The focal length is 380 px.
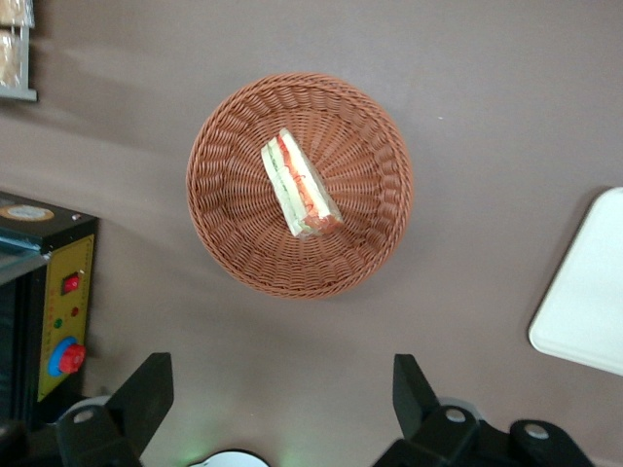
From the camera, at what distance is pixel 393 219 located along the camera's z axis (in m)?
0.500

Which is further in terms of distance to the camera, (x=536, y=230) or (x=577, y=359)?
(x=577, y=359)

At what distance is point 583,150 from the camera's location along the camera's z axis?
0.511m

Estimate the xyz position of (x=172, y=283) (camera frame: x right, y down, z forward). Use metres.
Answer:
(-0.222, 0.071, 0.592)

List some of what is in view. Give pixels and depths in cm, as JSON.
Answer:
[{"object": "sandwich", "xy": [296, 186], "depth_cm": 44.6}, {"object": "round reddish-brown wicker basket", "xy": [235, 253], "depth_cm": 53.4}, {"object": "flat cream tray", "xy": [590, 292], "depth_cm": 56.0}]

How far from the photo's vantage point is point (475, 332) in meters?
0.591

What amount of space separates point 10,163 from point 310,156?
0.444m

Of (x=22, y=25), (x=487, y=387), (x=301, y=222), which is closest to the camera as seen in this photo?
(x=301, y=222)

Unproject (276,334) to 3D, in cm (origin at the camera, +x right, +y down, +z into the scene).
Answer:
(-6.0, 15.4, 60.7)

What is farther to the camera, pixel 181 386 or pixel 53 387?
pixel 181 386

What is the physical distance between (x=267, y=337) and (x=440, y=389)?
0.979 feet

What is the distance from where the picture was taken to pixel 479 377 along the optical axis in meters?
0.611

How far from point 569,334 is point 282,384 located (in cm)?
46.1

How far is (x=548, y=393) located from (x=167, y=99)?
74.2 centimetres

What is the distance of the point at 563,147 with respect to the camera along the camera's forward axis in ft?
1.678

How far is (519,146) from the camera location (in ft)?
1.685

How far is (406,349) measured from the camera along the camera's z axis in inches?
23.77

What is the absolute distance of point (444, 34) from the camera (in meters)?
0.481
